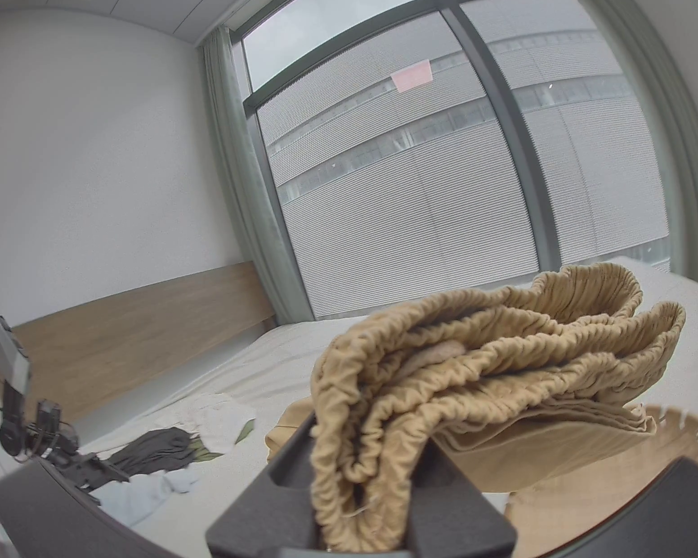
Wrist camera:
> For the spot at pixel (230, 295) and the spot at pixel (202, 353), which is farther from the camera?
The spot at pixel (230, 295)
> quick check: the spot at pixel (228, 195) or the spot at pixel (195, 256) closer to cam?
The spot at pixel (195, 256)
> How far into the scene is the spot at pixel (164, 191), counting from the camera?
42.0 inches
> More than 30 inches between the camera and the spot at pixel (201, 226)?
Yep
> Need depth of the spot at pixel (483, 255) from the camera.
41.2 inches
